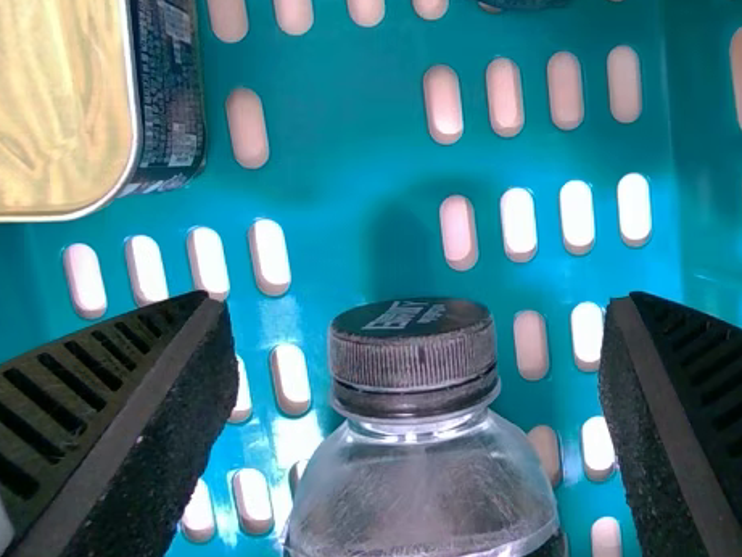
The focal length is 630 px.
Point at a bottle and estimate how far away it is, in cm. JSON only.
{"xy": [424, 543], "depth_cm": 12.9}
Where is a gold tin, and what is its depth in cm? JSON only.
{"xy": [45, 124], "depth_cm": 12.7}
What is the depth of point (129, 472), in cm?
7.8
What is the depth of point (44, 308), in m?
0.180
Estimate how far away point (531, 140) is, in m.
0.185
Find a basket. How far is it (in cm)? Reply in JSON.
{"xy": [356, 182], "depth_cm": 18.3}
